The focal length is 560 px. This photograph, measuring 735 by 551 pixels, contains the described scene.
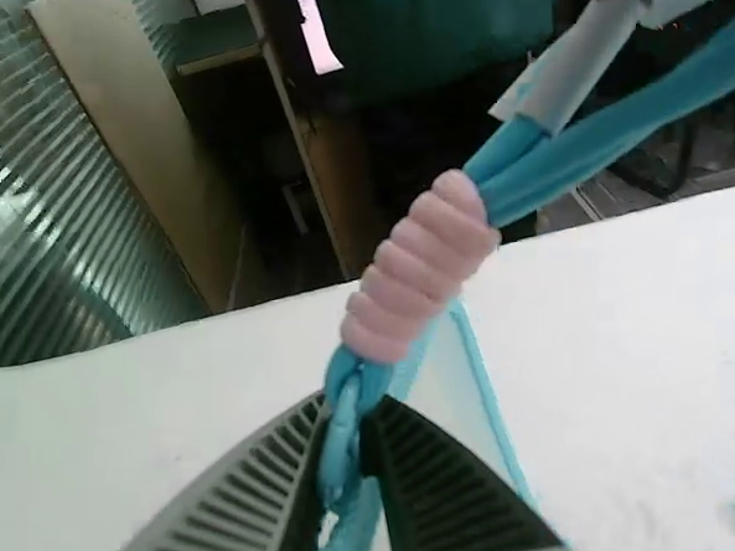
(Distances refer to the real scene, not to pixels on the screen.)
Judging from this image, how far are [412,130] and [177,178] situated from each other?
1.834 feet

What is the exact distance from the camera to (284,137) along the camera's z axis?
1869 millimetres

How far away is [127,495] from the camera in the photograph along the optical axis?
42.6 centimetres

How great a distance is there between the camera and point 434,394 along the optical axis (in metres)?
0.418

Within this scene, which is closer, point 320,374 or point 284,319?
point 320,374

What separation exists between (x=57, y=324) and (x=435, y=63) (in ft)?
2.377

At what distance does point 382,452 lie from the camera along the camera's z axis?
114 mm

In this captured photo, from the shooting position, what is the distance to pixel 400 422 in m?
0.121

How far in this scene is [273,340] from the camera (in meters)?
0.526

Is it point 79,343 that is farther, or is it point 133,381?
point 79,343

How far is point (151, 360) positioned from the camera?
0.552 meters

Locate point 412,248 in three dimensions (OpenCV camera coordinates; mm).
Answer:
(11, -7, 137)

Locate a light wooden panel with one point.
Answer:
[143, 145]

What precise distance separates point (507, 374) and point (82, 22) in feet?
3.349

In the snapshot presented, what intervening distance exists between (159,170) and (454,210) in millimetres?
1170

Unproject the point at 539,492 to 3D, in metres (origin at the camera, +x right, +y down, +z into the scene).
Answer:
(0.104, 0.130, 0.334)

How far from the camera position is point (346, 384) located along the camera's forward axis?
0.128 meters
